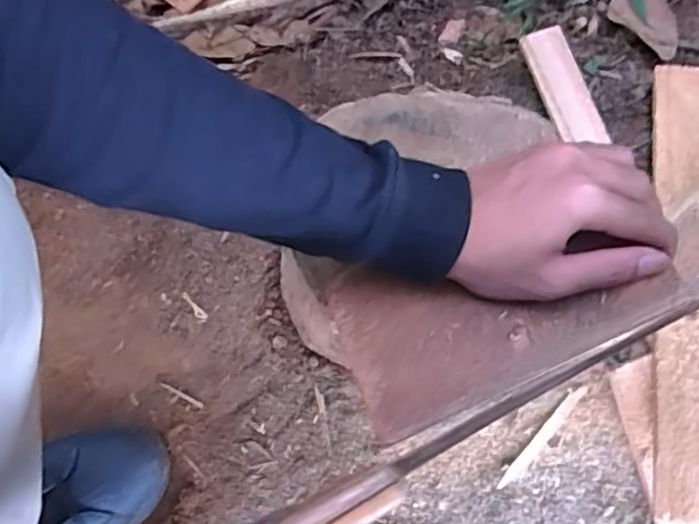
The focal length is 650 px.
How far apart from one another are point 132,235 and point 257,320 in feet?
0.555

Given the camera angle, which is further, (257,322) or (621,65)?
(621,65)

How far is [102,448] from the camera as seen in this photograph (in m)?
0.527

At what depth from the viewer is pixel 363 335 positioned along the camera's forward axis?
0.382 m

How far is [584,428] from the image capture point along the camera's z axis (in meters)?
0.493

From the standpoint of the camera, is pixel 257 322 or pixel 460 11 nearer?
pixel 257 322

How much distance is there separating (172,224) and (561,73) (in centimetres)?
37.8

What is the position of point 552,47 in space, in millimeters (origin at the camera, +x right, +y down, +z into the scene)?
(185, -190, 616)

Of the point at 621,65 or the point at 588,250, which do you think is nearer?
the point at 588,250

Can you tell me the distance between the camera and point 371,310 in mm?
387

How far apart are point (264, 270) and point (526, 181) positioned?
0.286 meters

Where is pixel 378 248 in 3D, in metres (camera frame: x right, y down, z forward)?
(0.016, -0.006, 0.354)

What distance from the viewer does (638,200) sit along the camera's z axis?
13.95 inches

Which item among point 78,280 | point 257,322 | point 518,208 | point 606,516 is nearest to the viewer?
point 518,208

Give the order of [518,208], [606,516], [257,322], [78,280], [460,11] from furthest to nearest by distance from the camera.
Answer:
1. [460,11]
2. [78,280]
3. [257,322]
4. [606,516]
5. [518,208]

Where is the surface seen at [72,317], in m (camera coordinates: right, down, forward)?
(-0.250, 0.053, 0.602)

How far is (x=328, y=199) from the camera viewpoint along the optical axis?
324mm

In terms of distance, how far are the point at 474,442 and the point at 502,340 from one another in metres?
0.168

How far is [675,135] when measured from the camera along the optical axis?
566 millimetres

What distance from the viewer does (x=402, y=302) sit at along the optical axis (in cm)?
38.5

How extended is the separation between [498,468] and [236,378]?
0.227m

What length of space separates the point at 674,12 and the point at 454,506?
51.7 cm

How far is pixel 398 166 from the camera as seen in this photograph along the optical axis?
1.125ft
